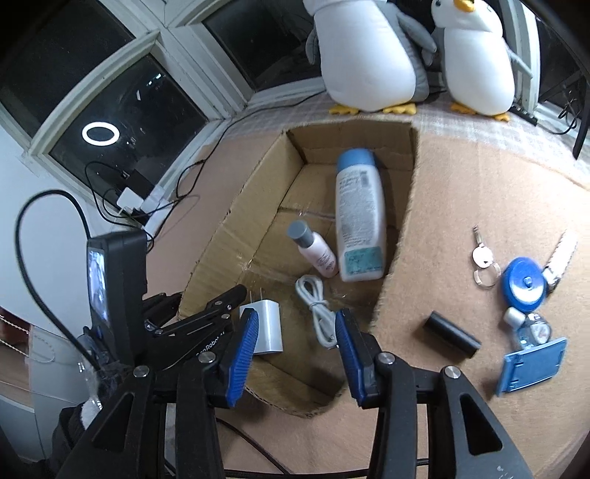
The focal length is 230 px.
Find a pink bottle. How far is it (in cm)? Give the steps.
Pixel: (313, 254)
Opposite edges: (303, 256), (324, 240)
Apparent size = √((324 − 303)² + (256 − 240)²) = 26 px
Real size ≈ 2.1 cm
Depth = focal length × real size ÷ apparent size = 230 × 2.1 ÷ 26 = 18.6 cm
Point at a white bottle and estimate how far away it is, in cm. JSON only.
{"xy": [359, 221], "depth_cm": 18.9}
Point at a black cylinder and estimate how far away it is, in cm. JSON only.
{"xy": [453, 335], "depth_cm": 13.4}
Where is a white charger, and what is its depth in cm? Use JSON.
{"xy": [266, 324], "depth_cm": 18.9}
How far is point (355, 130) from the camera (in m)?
0.22
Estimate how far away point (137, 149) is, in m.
0.42
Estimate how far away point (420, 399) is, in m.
0.06
